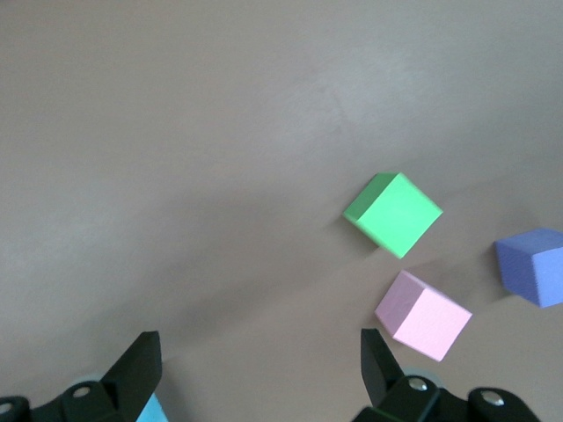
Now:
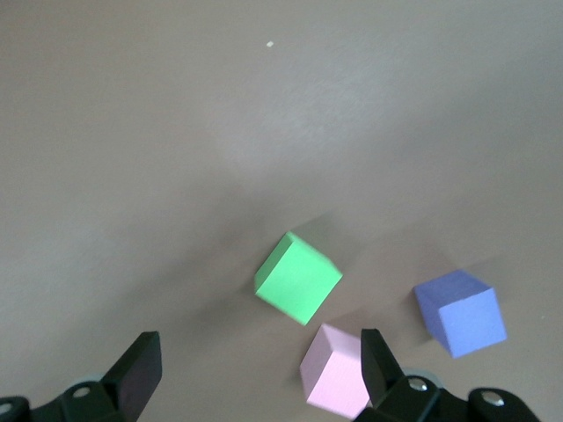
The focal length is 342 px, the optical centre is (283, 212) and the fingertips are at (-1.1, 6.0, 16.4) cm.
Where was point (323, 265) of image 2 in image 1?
[424, 200]
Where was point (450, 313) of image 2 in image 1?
[545, 260]
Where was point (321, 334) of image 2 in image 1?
[402, 278]
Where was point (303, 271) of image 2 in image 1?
[404, 204]
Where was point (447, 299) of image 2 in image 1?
[538, 248]
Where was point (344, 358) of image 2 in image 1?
[435, 296]
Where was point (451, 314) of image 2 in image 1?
[546, 261]
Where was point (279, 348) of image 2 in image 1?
[356, 291]
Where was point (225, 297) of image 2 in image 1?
[306, 239]
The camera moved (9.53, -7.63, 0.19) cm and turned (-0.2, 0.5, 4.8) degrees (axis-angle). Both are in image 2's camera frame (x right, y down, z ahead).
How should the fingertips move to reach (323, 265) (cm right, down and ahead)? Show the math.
Match in image 1: (424, 200)
Lens distortion: small
Without the rotation = (424, 200) rotated by (0.2, -0.5, -4.8) degrees = (419, 187)
Parallax in x = 419 - 323 = 96 px
Pixels from centre = 419 - 283 = 136 px
Depth = (focal length × move right - pixels from centre × move ahead) / parallax = (342 × 9.53 - 136 × 0.19) / 96 = (3259.26 - 25.84) / 96 = 3233.42 / 96 = 33.7 cm
Right of the camera = (x - centre x) × depth / focal length = (323 - 283) × 33.7 / 342 = 3.9 cm
Down from the camera = (y - centre y) × depth / focal length = (265 - 212) × 33.7 / 342 = 5.2 cm
From the fingertips = (right, down, depth) - fingertips = (3.9, 5.2, 33.7) - (-1.1, 6.0, 16.4) = (5.0, -0.8, 17.3) cm
Between the fingers? no
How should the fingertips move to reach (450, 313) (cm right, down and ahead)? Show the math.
Match in image 1: (545, 260)
Lens distortion: small
Without the rotation = (545, 260) rotated by (0.2, -0.5, -4.8) degrees = (543, 237)
Parallax in x = 543 - 450 = 93 px
Pixels from centre = 543 - 283 = 260 px
Depth = (focal length × move right - pixels from centre × move ahead) / parallax = (342 × 9.53 - 260 × 0.19) / 93 = (3259.26 - 49.4) / 93 = 3209.86 / 93 = 34.5 cm
Right of the camera ≈ 17.1 cm
Down from the camera ≈ 10.3 cm
From the fingertips = (right, down, depth) - fingertips = (17.1, 10.3, 34.5) - (-1.1, 6.0, 16.4) = (18.2, 4.3, 18.1) cm
Between the fingers? no
